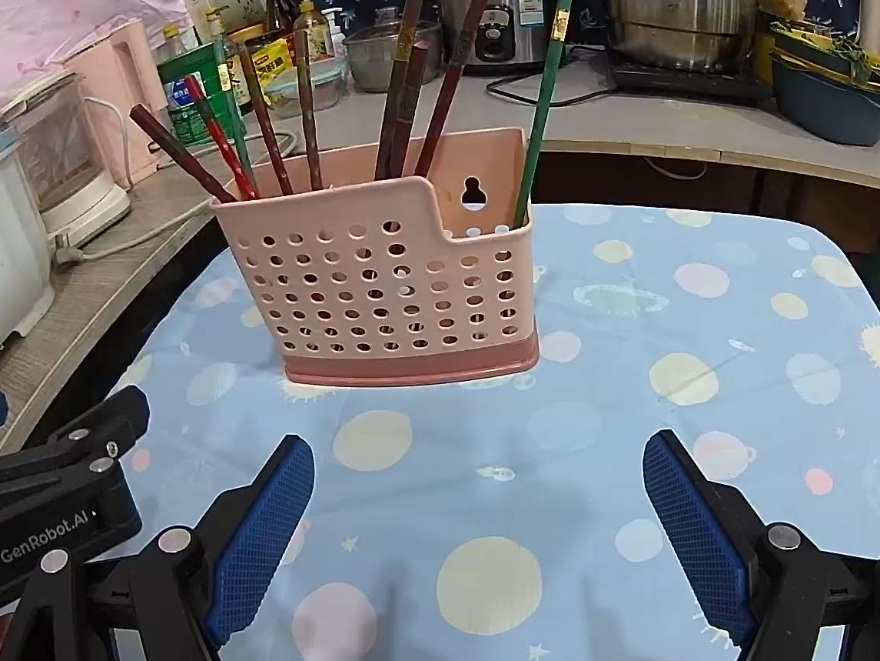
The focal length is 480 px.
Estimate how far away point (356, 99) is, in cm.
78.0
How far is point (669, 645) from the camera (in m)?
0.17
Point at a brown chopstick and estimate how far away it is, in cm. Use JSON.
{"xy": [141, 116], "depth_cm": 18.1}
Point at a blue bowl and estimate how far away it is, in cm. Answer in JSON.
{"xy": [845, 116], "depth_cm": 49.7}
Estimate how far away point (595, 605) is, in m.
0.19
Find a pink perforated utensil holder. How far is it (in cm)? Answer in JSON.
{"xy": [354, 272], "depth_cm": 26.3}
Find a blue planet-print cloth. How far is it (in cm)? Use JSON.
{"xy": [478, 619], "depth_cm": 19.6}
